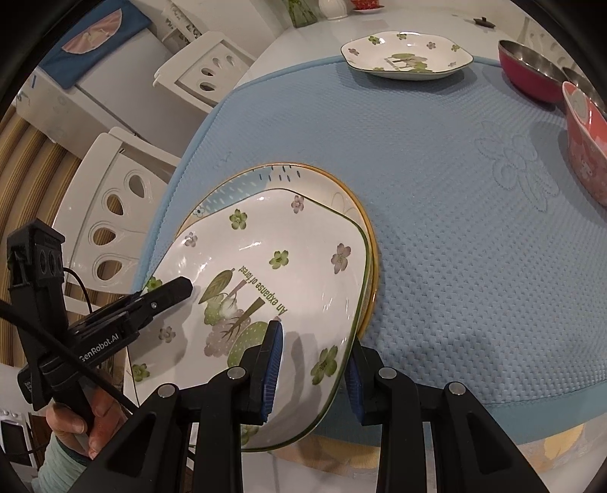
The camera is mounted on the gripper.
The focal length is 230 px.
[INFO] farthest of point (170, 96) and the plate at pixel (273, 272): point (170, 96)
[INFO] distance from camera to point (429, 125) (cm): 17
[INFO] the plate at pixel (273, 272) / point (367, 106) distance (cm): 21
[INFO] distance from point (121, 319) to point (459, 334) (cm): 21
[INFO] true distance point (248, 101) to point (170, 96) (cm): 25
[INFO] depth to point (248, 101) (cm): 30
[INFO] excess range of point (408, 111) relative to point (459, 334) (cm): 6
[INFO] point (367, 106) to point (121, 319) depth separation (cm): 10
